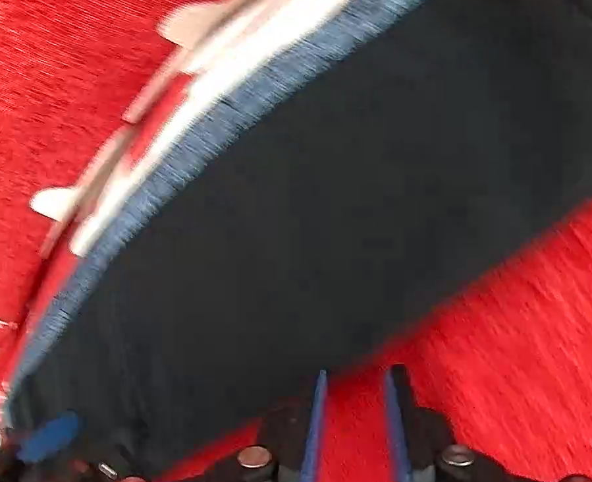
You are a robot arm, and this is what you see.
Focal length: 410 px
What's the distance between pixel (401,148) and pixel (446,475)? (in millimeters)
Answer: 116 mm
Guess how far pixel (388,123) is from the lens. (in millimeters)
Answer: 153 mm
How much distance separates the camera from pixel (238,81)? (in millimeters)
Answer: 223 mm
